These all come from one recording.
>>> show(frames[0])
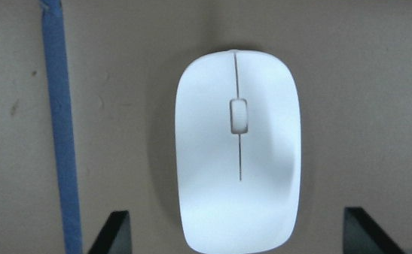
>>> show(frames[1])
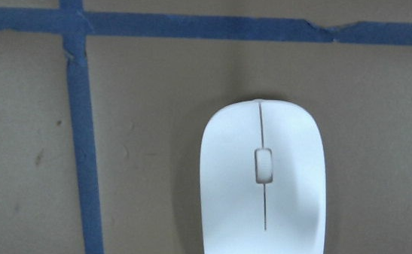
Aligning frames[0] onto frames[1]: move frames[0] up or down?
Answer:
down
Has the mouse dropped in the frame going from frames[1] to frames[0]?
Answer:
no
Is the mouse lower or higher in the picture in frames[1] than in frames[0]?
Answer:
lower
